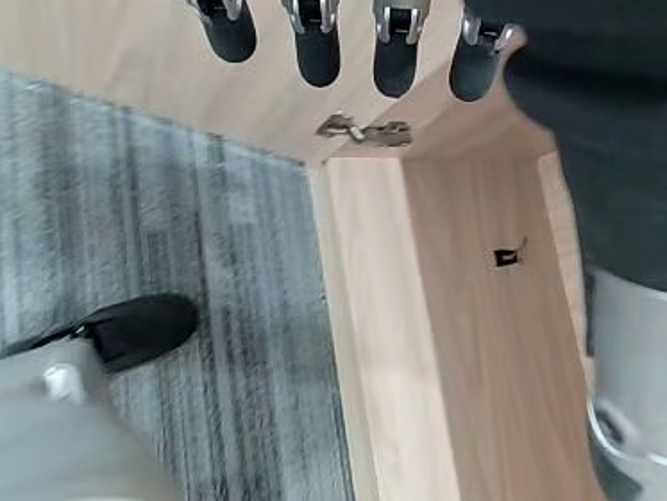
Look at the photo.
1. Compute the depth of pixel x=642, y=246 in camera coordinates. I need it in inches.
About 2.4in
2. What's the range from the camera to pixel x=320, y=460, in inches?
About 25.7in
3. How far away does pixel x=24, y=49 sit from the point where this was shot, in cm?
About 47.5cm
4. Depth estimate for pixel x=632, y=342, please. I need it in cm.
About 6.9cm
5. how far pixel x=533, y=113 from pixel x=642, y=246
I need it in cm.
About 1.9cm
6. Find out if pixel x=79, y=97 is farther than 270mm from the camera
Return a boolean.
True
